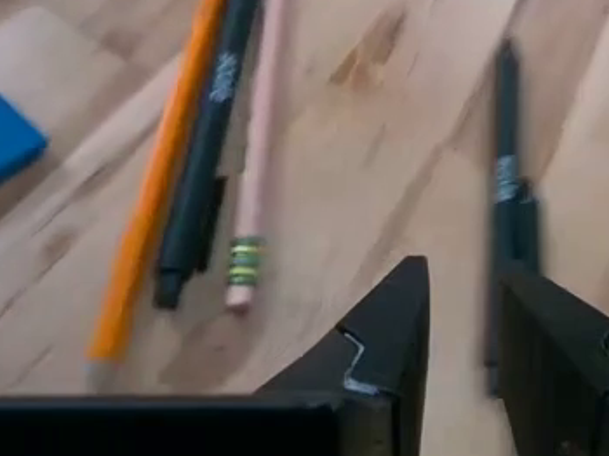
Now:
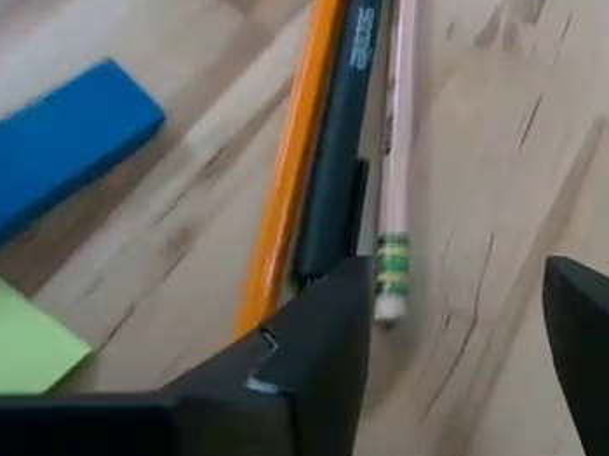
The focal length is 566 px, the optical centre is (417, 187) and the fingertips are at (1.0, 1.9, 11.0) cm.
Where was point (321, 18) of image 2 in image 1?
[189, 62]
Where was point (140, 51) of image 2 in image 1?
[26, 88]
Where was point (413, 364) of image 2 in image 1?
[260, 343]
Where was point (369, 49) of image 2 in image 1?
[231, 87]
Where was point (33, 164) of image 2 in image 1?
out of view
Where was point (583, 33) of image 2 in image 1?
[427, 72]
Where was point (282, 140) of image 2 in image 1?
[149, 162]
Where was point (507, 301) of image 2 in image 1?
[348, 293]
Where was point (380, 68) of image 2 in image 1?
[241, 103]
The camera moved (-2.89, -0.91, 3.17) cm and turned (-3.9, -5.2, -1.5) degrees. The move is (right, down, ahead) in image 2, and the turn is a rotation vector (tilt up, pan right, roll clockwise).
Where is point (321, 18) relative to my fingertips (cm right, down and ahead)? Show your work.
Match in image 1: (189, 62)
Lens distortion: small
Corrected for the turn = (189, 62) rotated by (3.9, 5.2, 1.5) degrees = (247, 20)
Parallax in x = 247 - 321 = -74 px
Pixels from centre = 247 - 417 = -170 px
Depth = (focal length × move right - pixels from centre × move ahead) / parallax = (566 × (-2.89) - (-170) × 3.17) / (-74) = (-1635.74 - (-538.9)) / (-74) = -1096.84 / (-74) = 14.8 cm
Right of the camera = (x - centre x) × depth / focal length = (321 - 417) × 14.8 / 566 = -2.5 cm
Down from the camera = (y - centre y) × depth / focal length = (18 - 187) × 14.8 / 566 = -4.4 cm
From the fingertips = (right, down, depth) - fingertips = (-2.5, -4.4, 14.8) - (1.0, 1.9, 11.0) = (-3.5, -6.3, 3.8) cm
Between the fingers? no
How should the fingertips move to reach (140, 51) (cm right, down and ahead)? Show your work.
Match in image 1: (26, 88)
Lens distortion: too large to triangulate
Depth by eye ≈ 13.9 cm
Right of the camera = (x - centre x) × depth / focal length = (140 - 417) × 13.9 / 566 = -6.8 cm
Down from the camera = (y - centre y) × depth / focal length = (51 - 187) × 13.9 / 566 = -3.3 cm
From the fingertips = (right, down, depth) - fingertips = (-6.8, -3.3, 13.9) - (1.0, 1.9, 11.0) = (-7.8, -5.2, 2.9) cm
Between the fingers? no
